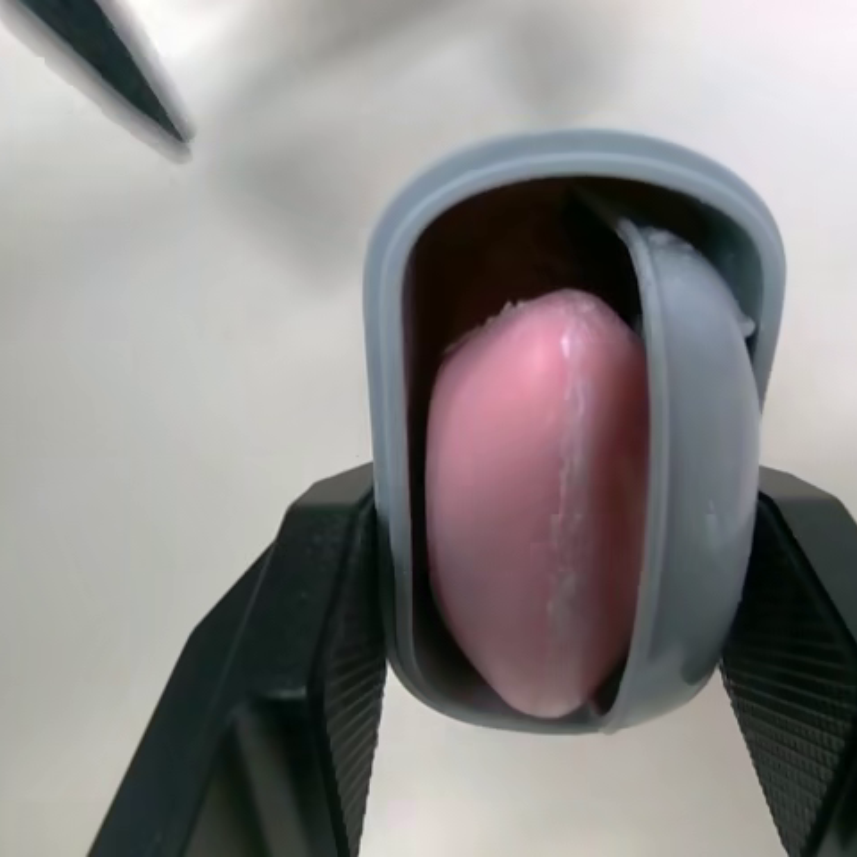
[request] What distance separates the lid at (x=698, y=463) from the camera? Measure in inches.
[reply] It's roughly 2.3 inches from the lens.
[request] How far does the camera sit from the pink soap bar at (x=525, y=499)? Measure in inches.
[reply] Roughly 2.4 inches from the viewpoint.
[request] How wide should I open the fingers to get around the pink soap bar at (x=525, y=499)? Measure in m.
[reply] The pink soap bar at (x=525, y=499): about 0.020 metres.
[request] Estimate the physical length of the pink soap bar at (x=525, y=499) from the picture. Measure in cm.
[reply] It's 3.9 centimetres long.
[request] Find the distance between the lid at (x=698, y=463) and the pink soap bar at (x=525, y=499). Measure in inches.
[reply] The distance is about 0.6 inches.
